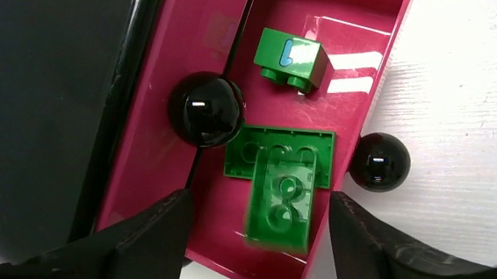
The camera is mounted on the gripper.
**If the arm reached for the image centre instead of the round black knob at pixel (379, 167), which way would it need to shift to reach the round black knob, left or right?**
right

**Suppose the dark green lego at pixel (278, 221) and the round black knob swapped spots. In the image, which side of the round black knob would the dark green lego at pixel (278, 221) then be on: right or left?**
right

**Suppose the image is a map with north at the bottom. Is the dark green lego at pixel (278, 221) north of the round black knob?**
yes

